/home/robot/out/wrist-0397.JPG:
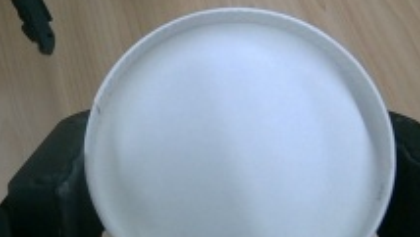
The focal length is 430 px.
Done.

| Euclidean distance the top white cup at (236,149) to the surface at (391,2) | 338 mm |
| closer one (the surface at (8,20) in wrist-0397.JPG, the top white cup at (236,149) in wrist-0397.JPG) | The top white cup at (236,149) in wrist-0397.JPG |
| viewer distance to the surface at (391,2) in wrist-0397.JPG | 366 mm |
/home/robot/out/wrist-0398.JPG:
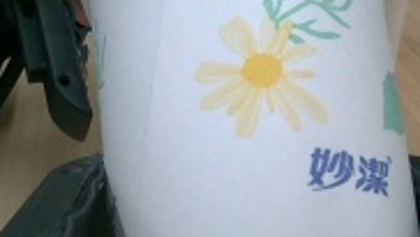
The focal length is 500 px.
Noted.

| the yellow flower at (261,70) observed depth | 78 mm |
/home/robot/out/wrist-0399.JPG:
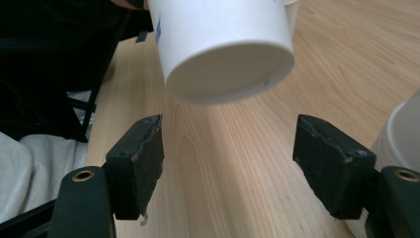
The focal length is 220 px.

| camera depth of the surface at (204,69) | 80 mm |
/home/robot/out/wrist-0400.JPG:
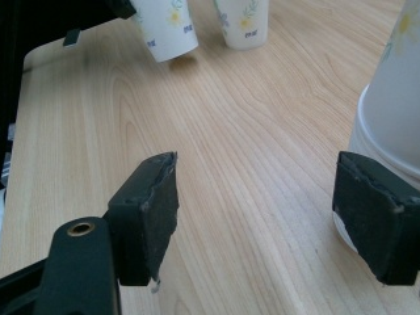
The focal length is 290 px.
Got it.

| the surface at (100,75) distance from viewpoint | 372 mm |
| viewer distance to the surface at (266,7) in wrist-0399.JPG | 73 mm |
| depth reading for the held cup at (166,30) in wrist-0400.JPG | 296 mm |
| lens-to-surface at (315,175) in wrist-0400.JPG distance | 215 mm |
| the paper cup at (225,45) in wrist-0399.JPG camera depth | 69 mm |
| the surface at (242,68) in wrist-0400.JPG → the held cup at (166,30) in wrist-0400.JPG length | 89 mm |
